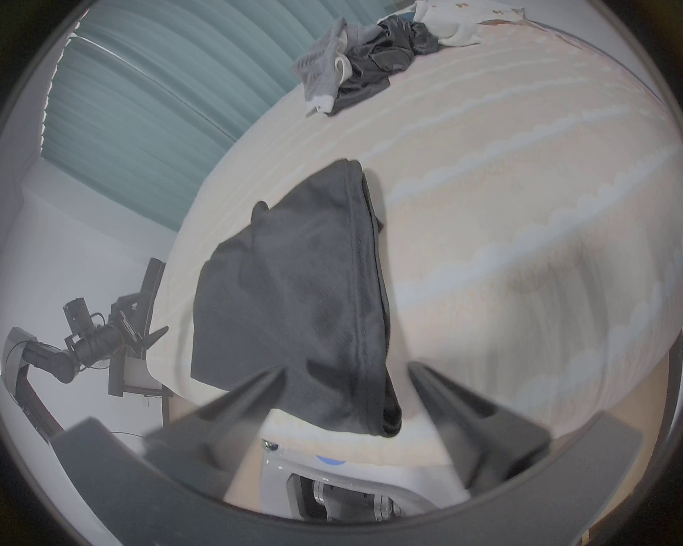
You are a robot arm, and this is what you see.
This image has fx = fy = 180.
[request] Tell me the distance between the camera and the point at [388, 324]. Answer in millimeters.
[reply] approximately 107 mm
[request] What's the camera's distance to the point at [502, 268] (millimeters)?
[reply] approximately 83 mm
[request] Is it the point at [249, 295] or the point at [449, 209] that's farther from the camera?
[reply] the point at [249, 295]
